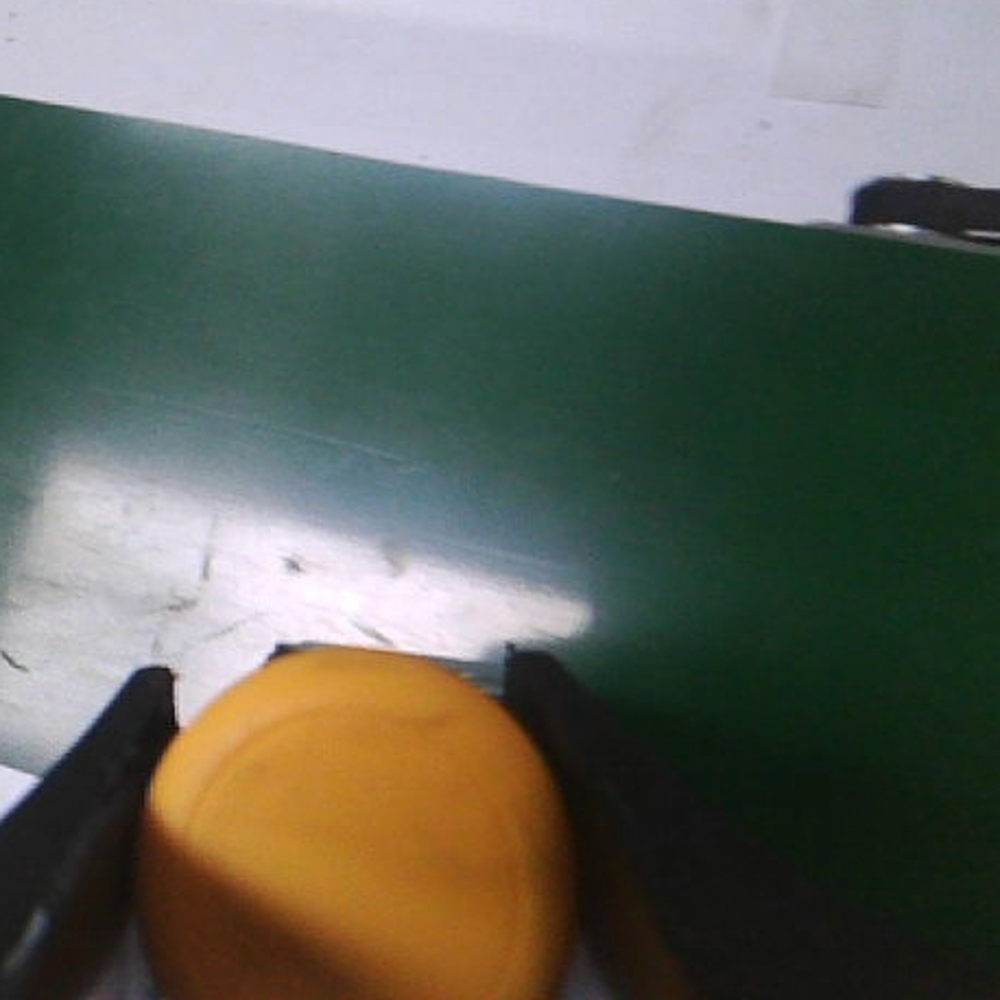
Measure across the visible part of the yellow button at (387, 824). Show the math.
Actual size: about 3.5 cm
Endpoints: (145, 824), (566, 824)
Size in the image = 566 - 145 = 421 px
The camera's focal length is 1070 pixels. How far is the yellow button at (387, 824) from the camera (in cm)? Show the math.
Distance from the camera = focal length * actual size / size in the image = 1070 * 3.5 / 421 = 8.9 cm
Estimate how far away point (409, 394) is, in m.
0.23
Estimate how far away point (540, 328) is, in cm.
22.3
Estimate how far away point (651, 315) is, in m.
0.22
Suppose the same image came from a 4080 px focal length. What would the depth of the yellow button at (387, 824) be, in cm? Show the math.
Distance from the camera = focal length * actual size / size in the image = 4080 * 3.5 / 421 = 33.9 cm
